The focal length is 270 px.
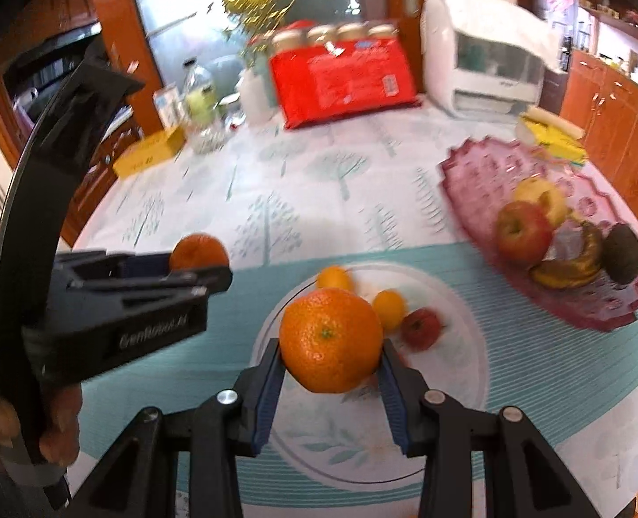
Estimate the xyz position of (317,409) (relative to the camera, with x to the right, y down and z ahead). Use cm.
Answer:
(-0.2, 11.6, 18.6)

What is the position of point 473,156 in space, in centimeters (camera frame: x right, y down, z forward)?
(18.4, -12.6, 27.1)

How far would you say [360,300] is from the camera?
109mm

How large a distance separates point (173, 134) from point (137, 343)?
0.607 m

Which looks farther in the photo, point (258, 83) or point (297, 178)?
point (258, 83)

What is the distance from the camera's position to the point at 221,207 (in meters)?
0.360

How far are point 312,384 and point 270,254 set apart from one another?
8.18 inches

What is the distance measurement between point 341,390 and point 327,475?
0.390 ft

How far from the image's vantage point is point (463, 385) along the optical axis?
0.579 feet

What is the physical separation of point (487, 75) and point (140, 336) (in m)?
0.610

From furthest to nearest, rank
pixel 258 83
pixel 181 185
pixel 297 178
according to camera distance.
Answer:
pixel 258 83 → pixel 181 185 → pixel 297 178

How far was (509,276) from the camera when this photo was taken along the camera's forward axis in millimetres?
156

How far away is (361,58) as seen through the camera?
40.8 centimetres

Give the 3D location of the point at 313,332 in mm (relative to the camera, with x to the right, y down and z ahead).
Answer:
(-2, 26, 96)

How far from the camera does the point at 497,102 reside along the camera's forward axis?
0.409 meters

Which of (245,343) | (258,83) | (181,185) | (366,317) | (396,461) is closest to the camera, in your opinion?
(366,317)

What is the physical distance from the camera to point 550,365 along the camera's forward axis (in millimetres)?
164

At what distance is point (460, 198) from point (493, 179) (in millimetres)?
96

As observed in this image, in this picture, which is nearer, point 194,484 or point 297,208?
point 194,484

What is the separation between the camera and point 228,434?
60 millimetres

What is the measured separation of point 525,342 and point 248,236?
1.038 feet

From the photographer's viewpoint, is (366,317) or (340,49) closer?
(366,317)

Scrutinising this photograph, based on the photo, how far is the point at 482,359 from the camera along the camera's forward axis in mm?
186
